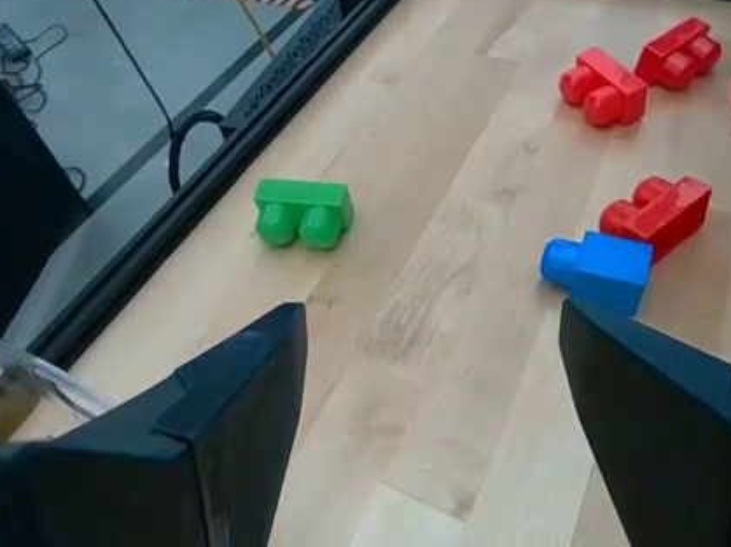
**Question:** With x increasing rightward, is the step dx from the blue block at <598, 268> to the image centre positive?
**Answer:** no

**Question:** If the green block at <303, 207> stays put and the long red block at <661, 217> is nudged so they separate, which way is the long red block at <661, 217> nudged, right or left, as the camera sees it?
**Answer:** right

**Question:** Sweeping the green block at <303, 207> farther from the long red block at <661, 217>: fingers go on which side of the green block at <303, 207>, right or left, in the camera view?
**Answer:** right

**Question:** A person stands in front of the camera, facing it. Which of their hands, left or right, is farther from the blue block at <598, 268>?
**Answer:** right

